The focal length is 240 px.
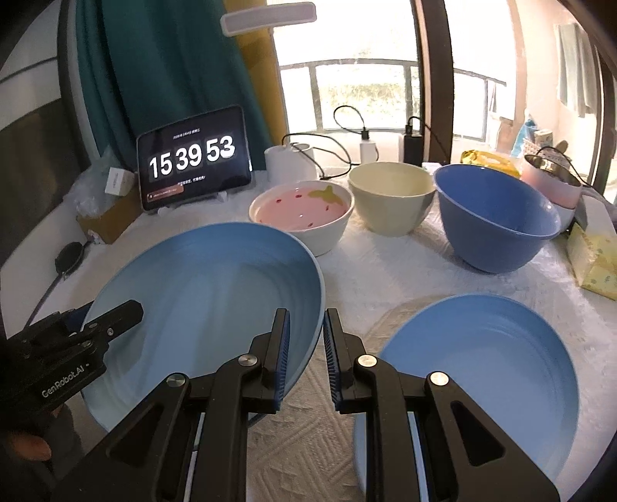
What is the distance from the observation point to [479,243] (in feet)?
0.577

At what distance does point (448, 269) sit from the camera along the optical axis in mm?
228

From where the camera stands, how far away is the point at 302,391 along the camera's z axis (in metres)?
0.157

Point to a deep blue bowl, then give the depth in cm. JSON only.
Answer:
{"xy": [493, 216], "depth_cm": 24.7}

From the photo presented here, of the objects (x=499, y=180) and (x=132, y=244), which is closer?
(x=499, y=180)

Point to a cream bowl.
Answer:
[389,193]

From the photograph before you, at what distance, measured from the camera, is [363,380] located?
72 mm

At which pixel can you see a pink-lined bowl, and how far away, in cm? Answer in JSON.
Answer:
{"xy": [300, 210], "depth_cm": 31.1}

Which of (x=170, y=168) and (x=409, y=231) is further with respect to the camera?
(x=170, y=168)

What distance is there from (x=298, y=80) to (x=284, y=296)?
6.330 ft

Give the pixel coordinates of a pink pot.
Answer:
(551,181)

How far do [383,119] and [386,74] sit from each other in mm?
400

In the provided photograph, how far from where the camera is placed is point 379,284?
0.230 meters

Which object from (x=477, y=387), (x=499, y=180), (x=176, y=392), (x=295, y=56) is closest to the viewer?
(x=176, y=392)

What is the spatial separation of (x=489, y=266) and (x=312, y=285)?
18.9 cm

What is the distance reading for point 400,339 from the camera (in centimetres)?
14.1

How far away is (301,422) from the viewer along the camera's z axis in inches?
5.43

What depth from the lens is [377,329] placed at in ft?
0.627

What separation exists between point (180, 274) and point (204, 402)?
0.512ft

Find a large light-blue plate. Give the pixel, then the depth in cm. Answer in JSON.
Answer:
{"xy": [201, 286], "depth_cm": 18.6}

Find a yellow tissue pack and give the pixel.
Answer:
(594, 259)

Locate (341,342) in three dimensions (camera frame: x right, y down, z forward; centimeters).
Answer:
(1.4, 3.5, 8.8)

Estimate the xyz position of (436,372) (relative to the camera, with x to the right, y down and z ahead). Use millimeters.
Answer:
(46, 42, 66)
